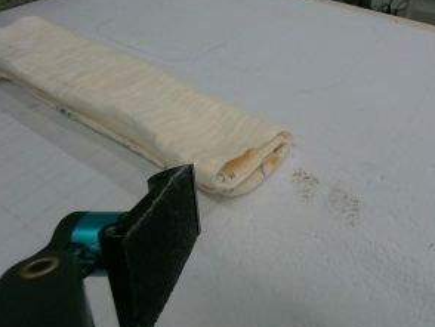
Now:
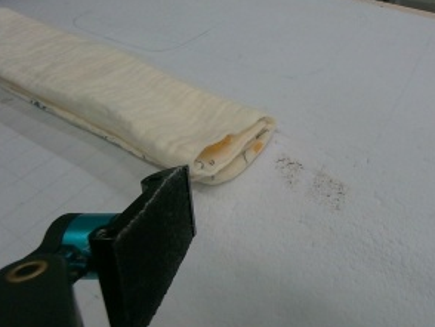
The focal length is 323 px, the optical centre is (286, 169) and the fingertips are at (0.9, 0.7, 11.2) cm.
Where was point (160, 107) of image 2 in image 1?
[182, 119]
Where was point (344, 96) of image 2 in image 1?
[358, 112]
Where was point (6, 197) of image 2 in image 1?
[33, 201]
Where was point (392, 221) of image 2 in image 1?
[406, 238]
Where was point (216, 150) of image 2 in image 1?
[237, 163]
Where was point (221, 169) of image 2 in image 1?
[240, 182]
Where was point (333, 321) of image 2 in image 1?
out of view
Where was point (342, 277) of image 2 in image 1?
[356, 292]
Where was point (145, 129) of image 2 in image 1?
[169, 141]
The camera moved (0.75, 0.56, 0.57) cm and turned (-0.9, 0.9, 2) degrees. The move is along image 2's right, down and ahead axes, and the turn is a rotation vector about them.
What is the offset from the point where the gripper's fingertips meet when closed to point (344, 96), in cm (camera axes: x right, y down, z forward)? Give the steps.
Same point in image 1: (358, 112)
Lens distortion: small
Corrected for the turn = (358, 112) rotated by (0.9, -0.9, -2) degrees = (351, 105)
Parallax in y = 105 − 96 = 9 px, too small to triangulate
Estimated depth ≈ 25.4 cm
Right of the camera = (x − centre x) × depth ÷ focal length = (344 − 286) × 25.4 ÷ 323 = 4.6 cm
Down from the camera = (y − centre y) × depth ÷ focal length = (96 − 169) × 25.4 ÷ 323 = -5.7 cm
Offset = (right, down, depth) − fingertips = (4.6, -5.7, 25.4) − (0.9, 0.7, 11.2) = (3.7, -6.4, 14.2) cm
Would the fingertips close on that exact spot? no
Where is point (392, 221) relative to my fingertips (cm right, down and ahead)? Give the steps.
Same point in image 1: (406, 238)
Lens distortion: small
Corrected for the turn = (406, 238) rotated by (0.9, -0.9, -2) degrees = (402, 228)
Parallax in x = 402 − 392 = 10 px
Pixels from centre = 402 − 286 = 116 px
Depth = (focal length × move right − pixels from centre × move ahead) ÷ parallax = (323 × 0.75 − 116 × 0.57) ÷ 10 = (242.25 − 66.12) ÷ 10 = 176.13 ÷ 10 = 17.6 cm
Right of the camera = (x − centre x) × depth ÷ focal length = (392 − 286) × 17.6 ÷ 323 = 5.8 cm
Down from the camera = (y − centre y) × depth ÷ focal length = (221 − 169) × 17.6 ÷ 323 = 2.8 cm
Offset = (right, down, depth) − fingertips = (5.8, 2.8, 17.6) − (0.9, 0.7, 11.2) = (4.9, 2.1, 6.4) cm
Would the fingertips close on that exact spot? no
